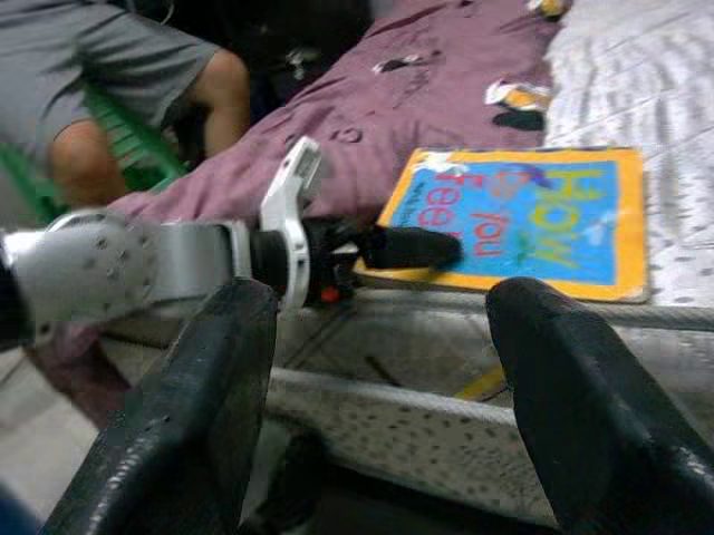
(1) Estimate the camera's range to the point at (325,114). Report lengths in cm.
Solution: 52.3 centimetres
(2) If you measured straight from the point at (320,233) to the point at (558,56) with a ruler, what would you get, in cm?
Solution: 57.6 centimetres
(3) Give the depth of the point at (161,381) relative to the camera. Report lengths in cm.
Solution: 6.1 centimetres
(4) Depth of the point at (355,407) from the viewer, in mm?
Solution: 355 millimetres
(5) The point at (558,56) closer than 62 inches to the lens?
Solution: Yep
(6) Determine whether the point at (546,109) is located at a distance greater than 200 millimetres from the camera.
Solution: Yep
